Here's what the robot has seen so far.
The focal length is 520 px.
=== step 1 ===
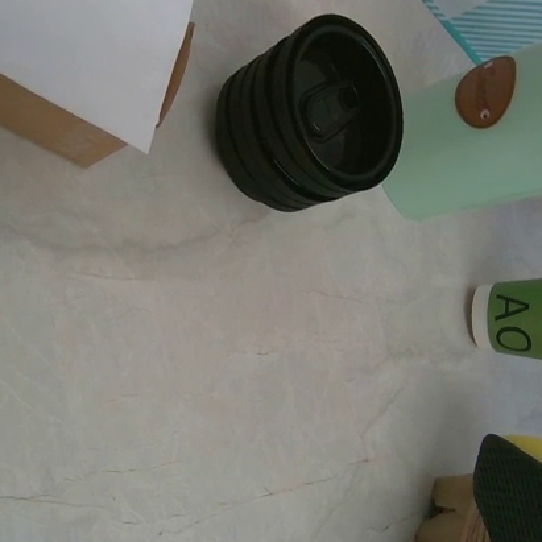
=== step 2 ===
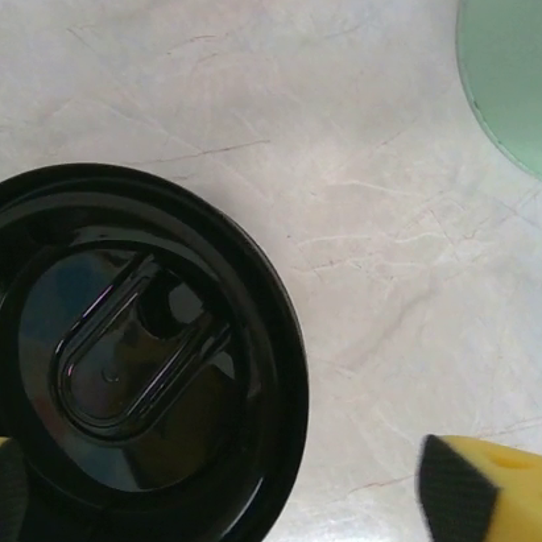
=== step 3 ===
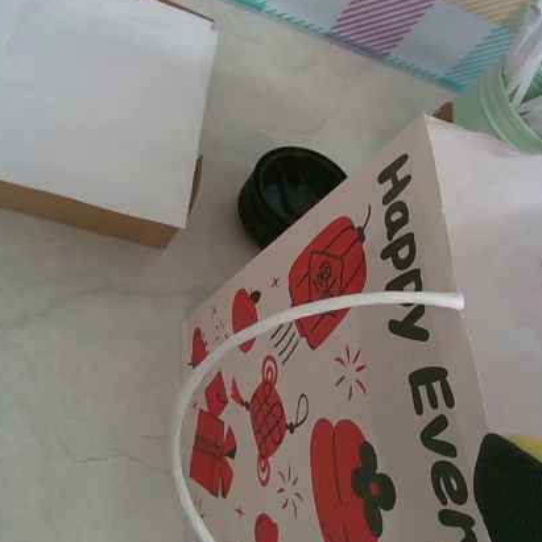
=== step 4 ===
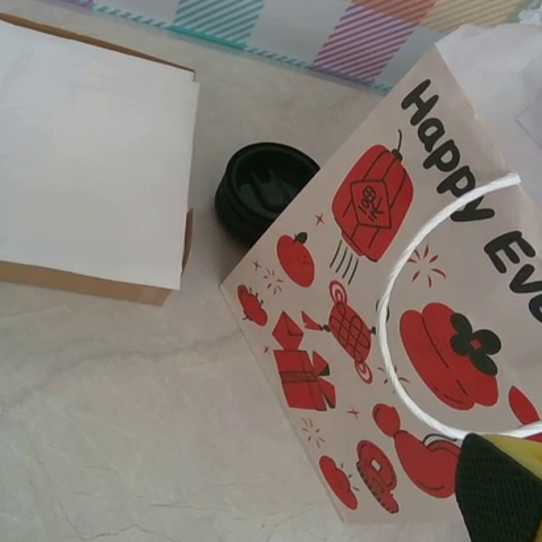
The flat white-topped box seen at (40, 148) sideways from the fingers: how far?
5.0 inches to the left
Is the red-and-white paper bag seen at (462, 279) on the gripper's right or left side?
Right
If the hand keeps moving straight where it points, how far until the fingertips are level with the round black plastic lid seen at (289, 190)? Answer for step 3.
Around 14.0 inches
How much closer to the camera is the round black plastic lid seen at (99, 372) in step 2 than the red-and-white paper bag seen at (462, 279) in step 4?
3.5 inches
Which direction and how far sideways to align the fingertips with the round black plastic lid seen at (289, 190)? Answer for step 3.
2.4 inches to the right
